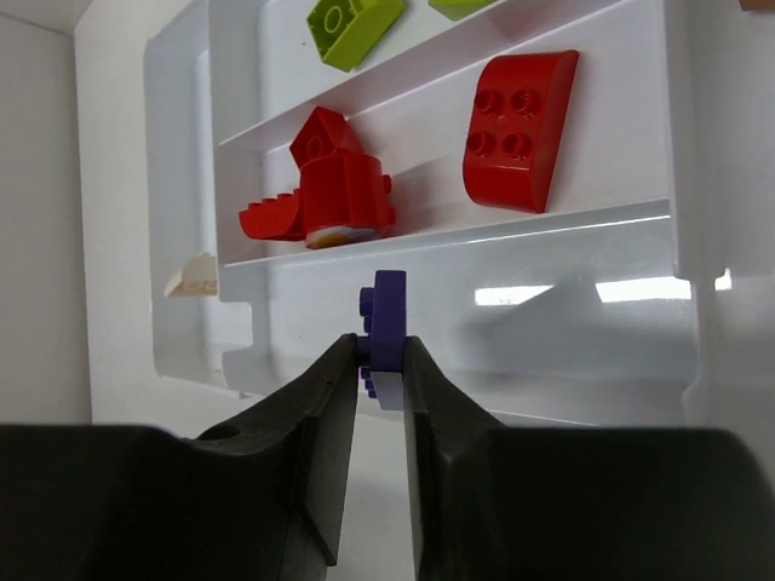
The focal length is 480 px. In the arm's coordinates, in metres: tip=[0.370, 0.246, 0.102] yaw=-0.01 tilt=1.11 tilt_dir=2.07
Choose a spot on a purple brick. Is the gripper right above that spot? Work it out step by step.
Purple brick: pixel (388, 309)
Where the gripper would land: (511, 334)
Gap right in the picture ≈ 0.007 m, ignoring height (the point only appears left of the landing spot because of the viewpoint)
Gap up in the picture ≈ 0.013 m
Picture right, in the arm's axes = (cos(yaw), sin(yaw)) = (cos(-0.01), sin(-0.01)) = (1.000, -0.010)
Picture up, in the arm's axes = (-sin(yaw), cos(yaw)) = (0.010, 1.000)
Move = gap right * picture right + gap up * picture up = 0.007 * (1.000, -0.010) + 0.013 * (0.010, 1.000) = (0.007, 0.013) m
Goal = tip + move = (0.370, 0.246) + (0.007, 0.013) = (0.377, 0.259) m
Distance to move = sqrt(0.007^2 + 0.013^2) = 0.015 m
Lined up (within 0.02 m)? 0.015 < 0.02, so yes
